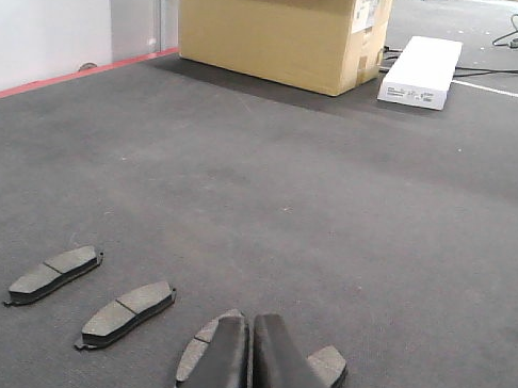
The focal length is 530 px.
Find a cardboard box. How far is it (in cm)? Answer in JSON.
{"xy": [306, 36], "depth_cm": 117.3}
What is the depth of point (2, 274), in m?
0.564
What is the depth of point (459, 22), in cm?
227.7
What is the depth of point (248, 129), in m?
0.981
